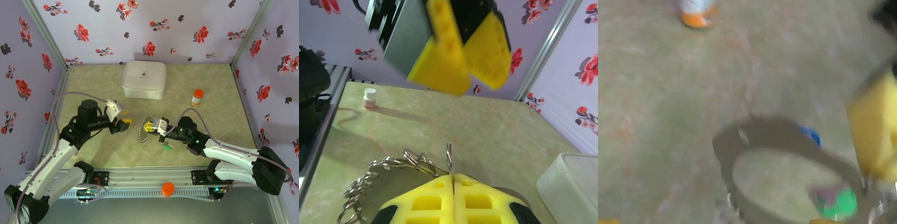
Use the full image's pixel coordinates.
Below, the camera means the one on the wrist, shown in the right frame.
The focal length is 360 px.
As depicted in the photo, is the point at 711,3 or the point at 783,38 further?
the point at 783,38

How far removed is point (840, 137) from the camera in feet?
1.422

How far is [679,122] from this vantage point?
1.380 ft

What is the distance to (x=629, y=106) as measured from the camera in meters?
0.426

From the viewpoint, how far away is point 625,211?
0.344m

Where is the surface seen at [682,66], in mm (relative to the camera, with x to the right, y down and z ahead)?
(-88, -61, 480)

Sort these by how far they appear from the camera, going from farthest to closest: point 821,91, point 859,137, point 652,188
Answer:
point 821,91, point 652,188, point 859,137

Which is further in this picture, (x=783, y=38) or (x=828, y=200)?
(x=783, y=38)

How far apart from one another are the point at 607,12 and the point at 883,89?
498mm

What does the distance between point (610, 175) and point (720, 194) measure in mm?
116

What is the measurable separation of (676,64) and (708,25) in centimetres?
8.9

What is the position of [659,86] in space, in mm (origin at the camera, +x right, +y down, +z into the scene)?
(-112, -33, 452)

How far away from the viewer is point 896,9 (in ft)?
0.625

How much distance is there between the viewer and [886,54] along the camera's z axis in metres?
0.539

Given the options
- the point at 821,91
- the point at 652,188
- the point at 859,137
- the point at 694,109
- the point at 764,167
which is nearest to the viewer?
the point at 859,137

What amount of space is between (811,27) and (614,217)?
0.394 metres

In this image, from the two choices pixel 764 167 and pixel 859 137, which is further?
pixel 764 167

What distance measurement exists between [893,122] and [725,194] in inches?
9.93

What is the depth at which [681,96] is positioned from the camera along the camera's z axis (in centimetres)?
44.6

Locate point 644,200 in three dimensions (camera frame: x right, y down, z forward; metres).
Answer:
(-0.102, 0.088, 0.354)

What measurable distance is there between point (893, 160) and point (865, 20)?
49.3cm

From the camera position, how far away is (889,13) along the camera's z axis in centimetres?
19.6

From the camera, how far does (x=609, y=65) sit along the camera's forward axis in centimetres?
46.6
